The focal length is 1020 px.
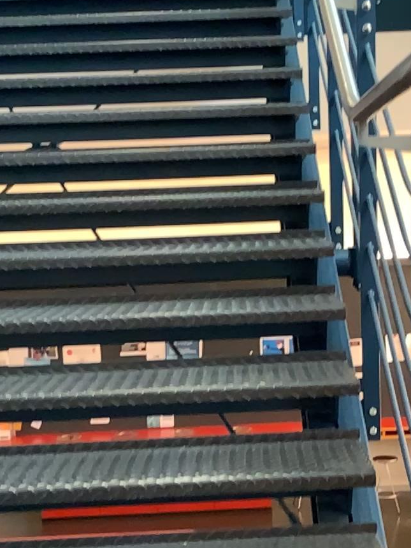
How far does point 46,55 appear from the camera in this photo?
4.82 metres

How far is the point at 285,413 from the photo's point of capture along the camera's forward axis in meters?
2.81

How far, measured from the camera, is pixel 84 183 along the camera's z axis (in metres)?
3.84

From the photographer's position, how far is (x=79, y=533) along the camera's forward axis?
2.46 m

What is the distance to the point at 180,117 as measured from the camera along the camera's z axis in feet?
14.0

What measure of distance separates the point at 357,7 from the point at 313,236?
0.76 meters

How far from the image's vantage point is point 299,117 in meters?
4.04

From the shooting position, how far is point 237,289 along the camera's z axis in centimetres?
325

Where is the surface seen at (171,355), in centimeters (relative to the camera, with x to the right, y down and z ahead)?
(-10, 24, 298)

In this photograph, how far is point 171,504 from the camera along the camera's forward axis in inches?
97.0

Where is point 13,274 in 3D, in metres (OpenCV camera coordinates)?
(-0.61, 0.01, 3.28)

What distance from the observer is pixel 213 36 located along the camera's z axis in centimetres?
475

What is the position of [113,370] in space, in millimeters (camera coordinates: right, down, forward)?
(-263, 276, 2915)
